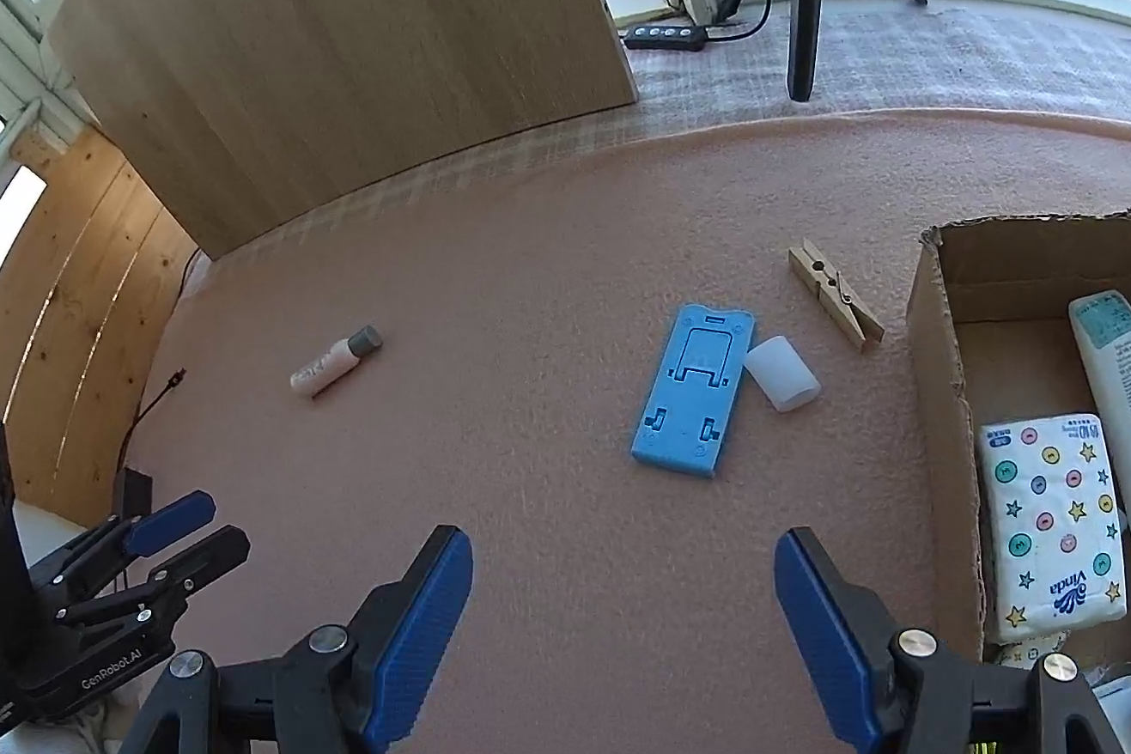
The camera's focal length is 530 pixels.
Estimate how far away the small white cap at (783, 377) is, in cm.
22.3
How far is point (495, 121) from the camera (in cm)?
35.2
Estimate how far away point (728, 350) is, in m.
0.229
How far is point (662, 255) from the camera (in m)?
0.268
